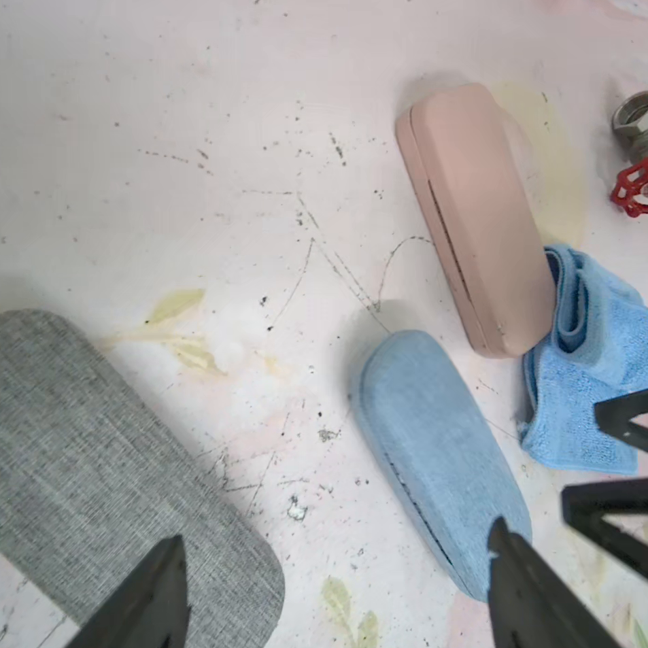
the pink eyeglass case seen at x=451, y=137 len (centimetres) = 16.1
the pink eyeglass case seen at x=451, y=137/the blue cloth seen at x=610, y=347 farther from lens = blue cloth
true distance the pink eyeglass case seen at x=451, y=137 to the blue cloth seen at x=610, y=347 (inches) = 7.3
